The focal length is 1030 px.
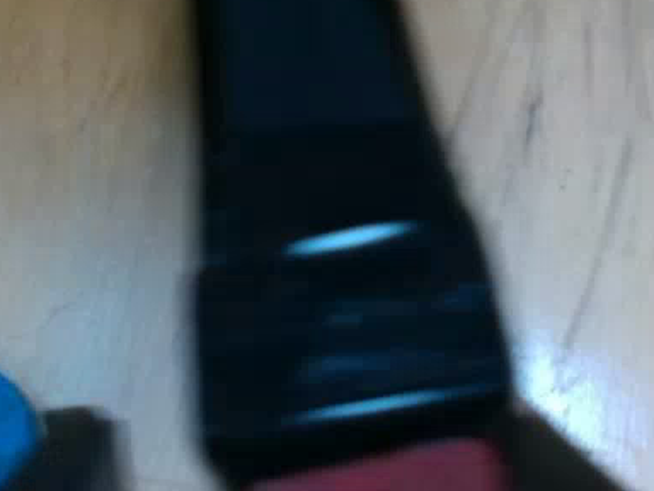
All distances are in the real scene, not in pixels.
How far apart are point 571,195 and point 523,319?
0.114 feet

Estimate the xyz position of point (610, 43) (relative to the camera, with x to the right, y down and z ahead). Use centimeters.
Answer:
(7.4, -5.3, 27.7)

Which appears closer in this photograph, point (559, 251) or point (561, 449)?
point (561, 449)

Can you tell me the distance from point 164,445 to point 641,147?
0.142 metres

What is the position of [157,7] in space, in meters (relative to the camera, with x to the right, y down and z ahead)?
(-0.048, -0.067, 0.291)

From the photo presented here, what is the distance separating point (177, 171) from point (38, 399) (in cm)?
7.0

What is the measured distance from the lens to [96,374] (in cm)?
26.1

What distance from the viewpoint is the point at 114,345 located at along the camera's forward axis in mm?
263

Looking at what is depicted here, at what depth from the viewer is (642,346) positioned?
0.254 metres

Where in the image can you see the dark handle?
(305, 186)

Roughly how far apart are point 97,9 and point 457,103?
4.15 inches

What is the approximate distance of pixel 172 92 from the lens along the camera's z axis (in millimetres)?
283

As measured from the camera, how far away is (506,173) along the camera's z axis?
10.60 inches

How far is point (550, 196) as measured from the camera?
0.875 ft

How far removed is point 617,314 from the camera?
25.7 cm

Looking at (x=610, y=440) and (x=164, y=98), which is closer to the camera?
(x=610, y=440)

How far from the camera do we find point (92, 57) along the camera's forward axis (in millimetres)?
288

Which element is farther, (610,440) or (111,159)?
(111,159)
